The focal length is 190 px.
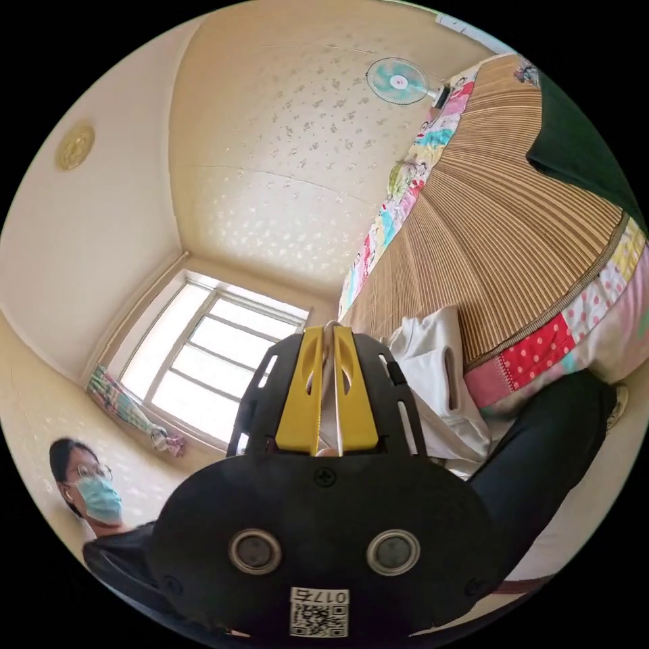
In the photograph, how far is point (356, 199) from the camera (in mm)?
1477

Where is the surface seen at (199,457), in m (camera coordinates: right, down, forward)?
(-1.187, 1.192, 1.319)

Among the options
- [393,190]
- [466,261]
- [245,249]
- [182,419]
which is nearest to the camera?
[466,261]

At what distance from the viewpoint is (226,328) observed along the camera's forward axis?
2.302m

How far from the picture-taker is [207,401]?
5.842ft

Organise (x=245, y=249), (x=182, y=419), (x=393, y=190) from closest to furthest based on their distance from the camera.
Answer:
1. (x=393, y=190)
2. (x=182, y=419)
3. (x=245, y=249)

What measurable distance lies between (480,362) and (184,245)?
138.87 inches

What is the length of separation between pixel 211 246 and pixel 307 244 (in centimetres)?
149.1

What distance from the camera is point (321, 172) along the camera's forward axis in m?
1.337

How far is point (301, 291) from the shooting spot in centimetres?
258.2

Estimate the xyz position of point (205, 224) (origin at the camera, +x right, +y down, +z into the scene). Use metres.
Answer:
(-1.583, -1.417, 1.999)

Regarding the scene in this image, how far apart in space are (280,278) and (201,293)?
4.115ft

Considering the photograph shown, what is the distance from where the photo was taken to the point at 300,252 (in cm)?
211.5

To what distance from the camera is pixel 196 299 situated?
94.84 inches

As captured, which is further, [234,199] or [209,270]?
[209,270]

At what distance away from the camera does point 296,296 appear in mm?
2528

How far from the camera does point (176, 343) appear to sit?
1.974 m

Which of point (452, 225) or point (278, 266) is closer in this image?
point (452, 225)

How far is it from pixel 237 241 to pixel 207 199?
68.0 cm

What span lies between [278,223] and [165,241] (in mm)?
1789

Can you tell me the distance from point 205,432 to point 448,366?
87.03 inches

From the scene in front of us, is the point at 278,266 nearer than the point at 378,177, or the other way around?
the point at 378,177

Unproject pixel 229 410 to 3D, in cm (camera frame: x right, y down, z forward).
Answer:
(-103.5, 86.6, 180.6)
